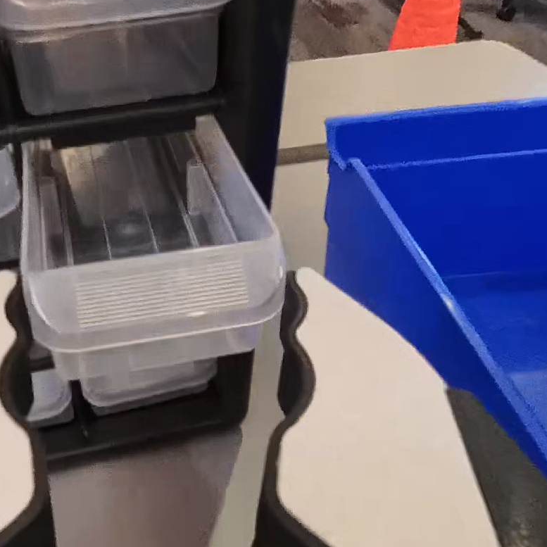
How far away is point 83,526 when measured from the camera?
8.55 inches

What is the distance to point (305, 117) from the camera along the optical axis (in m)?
0.504

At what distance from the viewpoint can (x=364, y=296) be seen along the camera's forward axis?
10.50 inches

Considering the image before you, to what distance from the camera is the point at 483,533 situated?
7.2 centimetres

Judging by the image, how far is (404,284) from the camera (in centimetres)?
22.0

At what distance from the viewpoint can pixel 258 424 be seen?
267 millimetres

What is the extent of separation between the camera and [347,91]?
543mm

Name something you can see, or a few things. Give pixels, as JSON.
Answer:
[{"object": "clear drawer", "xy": [148, 284]}]

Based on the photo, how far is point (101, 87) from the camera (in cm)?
14.6
